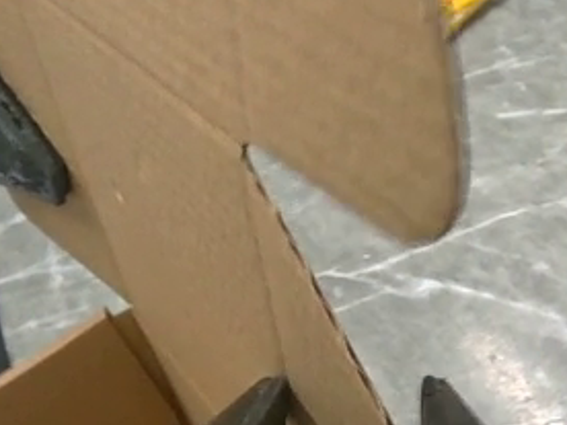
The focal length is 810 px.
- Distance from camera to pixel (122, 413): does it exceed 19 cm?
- yes
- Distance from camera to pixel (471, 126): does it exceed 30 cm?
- yes
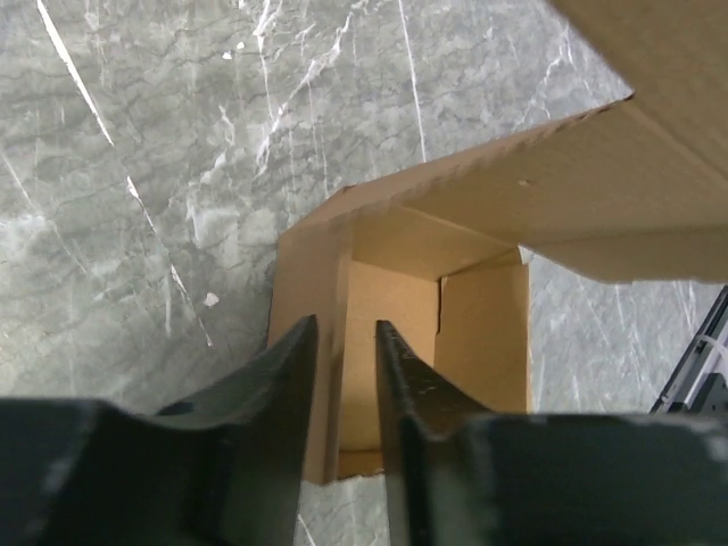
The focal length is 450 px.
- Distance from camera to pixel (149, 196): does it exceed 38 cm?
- no
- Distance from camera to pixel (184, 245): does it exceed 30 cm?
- no
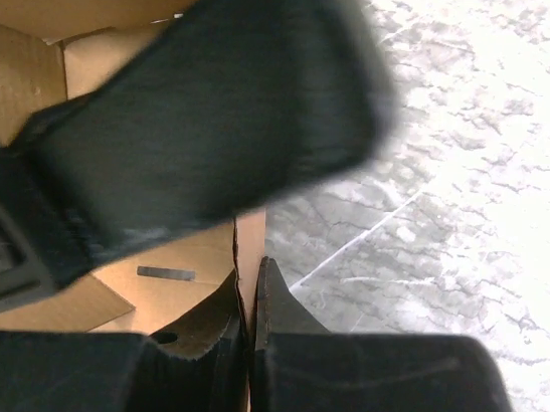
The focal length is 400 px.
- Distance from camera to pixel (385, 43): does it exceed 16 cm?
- yes
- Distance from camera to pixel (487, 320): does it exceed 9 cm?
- yes
